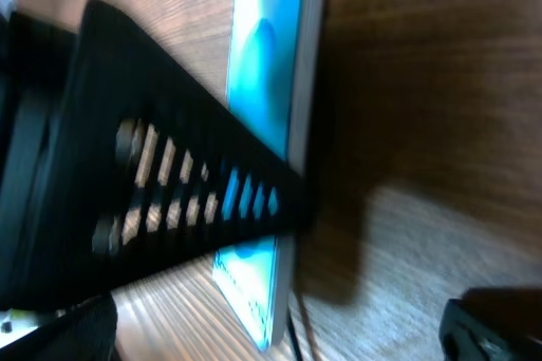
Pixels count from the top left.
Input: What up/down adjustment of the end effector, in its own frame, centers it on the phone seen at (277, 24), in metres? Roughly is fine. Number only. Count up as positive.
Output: 0.07
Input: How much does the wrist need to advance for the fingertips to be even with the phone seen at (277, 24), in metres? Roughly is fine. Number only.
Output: 0.06
